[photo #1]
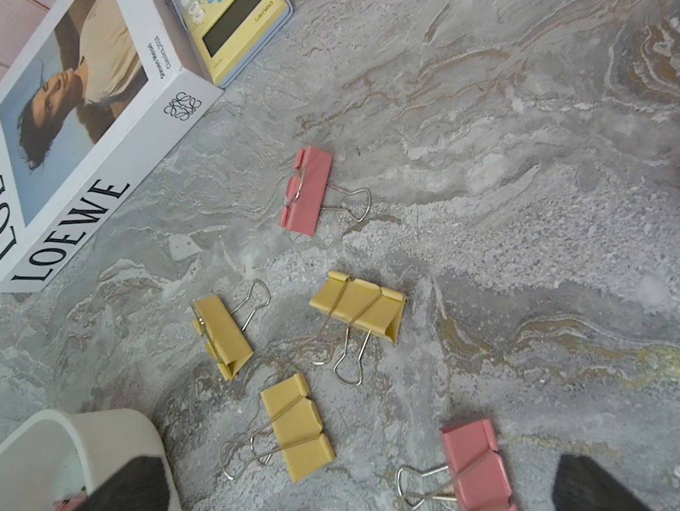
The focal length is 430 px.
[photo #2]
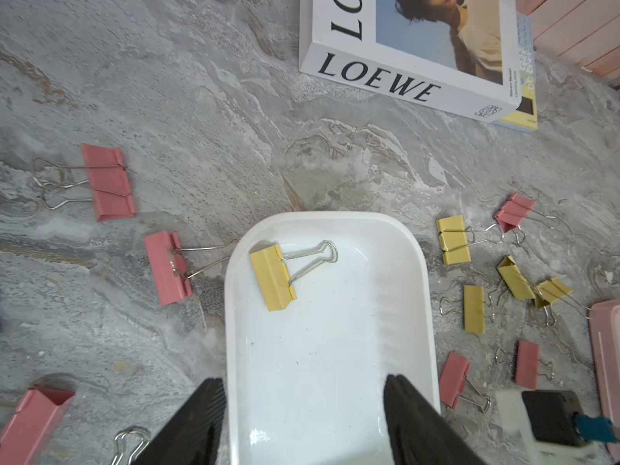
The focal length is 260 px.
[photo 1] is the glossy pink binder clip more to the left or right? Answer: Right.
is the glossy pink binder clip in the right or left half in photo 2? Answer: Left.
